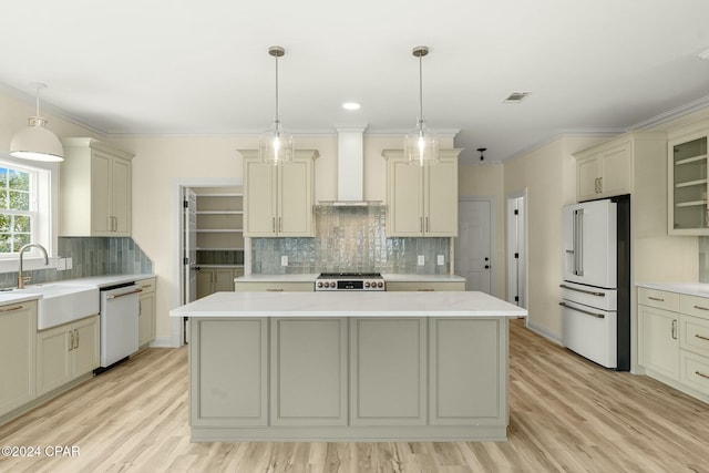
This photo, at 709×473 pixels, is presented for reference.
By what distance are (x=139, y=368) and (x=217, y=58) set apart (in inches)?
121

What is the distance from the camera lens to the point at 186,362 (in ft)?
14.6

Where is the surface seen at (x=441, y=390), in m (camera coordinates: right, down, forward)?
(0.54, 0.96, 2.68)

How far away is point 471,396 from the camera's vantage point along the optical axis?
2.68m

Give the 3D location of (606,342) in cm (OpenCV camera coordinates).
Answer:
(241, 102, 412)

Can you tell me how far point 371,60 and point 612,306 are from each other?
3167 millimetres

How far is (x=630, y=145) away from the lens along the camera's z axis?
4.05m

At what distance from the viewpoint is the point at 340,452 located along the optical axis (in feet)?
8.38

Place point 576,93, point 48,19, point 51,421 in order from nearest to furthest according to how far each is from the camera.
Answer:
point 48,19, point 51,421, point 576,93

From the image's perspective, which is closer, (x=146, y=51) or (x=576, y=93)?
(x=146, y=51)

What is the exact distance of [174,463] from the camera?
2.45 m

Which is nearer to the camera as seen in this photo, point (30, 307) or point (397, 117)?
point (30, 307)

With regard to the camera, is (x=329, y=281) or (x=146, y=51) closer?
(x=146, y=51)

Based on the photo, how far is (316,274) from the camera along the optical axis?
198 inches

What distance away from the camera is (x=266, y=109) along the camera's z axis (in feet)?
13.9

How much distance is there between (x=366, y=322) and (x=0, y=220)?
3427mm

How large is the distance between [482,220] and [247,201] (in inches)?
160

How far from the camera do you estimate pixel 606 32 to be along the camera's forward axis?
2709 millimetres

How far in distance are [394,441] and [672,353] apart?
263cm

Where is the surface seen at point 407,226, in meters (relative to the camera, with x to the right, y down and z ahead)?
(0.58, -0.11, 4.78)

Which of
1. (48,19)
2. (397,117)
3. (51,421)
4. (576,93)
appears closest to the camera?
(48,19)

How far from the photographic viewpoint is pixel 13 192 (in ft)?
12.8

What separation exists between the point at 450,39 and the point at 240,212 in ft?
15.3
